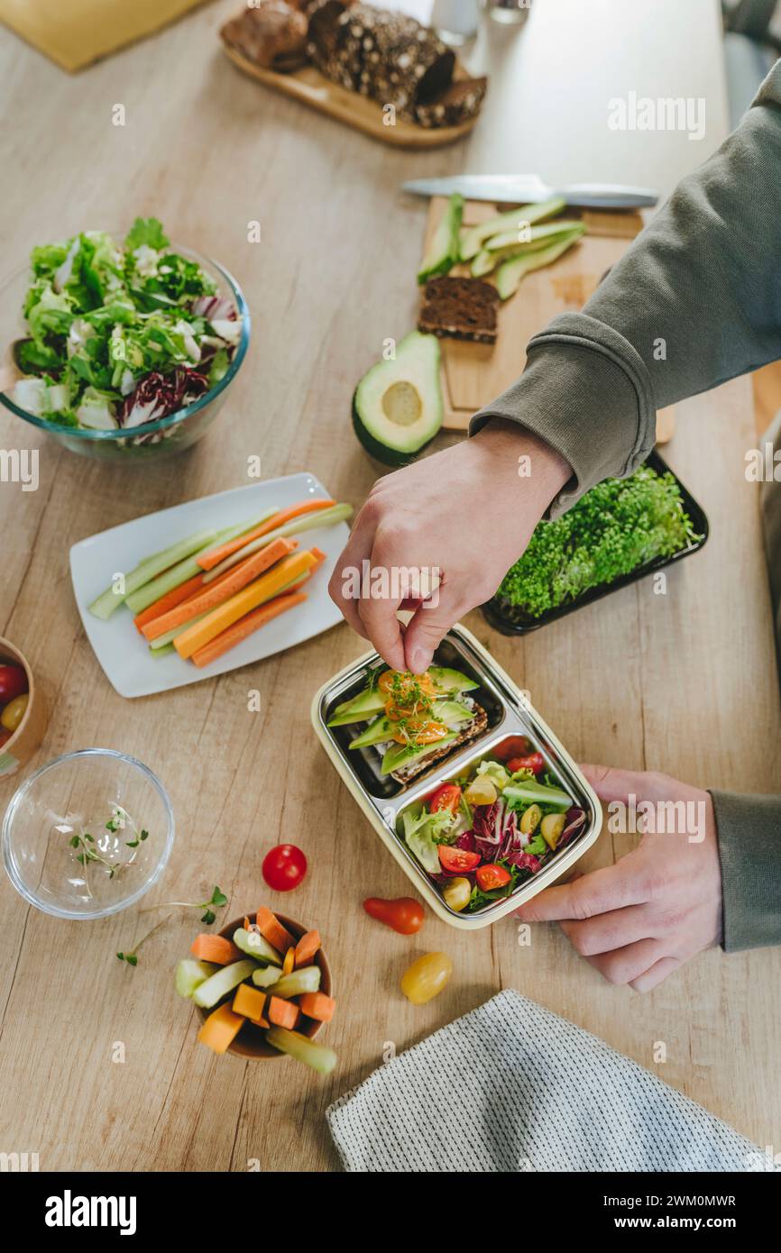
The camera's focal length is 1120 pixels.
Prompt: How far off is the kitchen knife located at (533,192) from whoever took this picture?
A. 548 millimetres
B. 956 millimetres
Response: B.

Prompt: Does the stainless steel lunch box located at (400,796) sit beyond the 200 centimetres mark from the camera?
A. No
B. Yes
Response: A.

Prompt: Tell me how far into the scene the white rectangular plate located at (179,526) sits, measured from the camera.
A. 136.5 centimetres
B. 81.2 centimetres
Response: B.

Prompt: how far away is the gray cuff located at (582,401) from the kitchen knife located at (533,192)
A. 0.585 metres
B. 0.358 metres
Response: B.

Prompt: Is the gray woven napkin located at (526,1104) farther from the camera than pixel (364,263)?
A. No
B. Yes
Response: A.

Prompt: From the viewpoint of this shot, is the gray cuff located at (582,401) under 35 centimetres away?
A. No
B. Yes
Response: A.

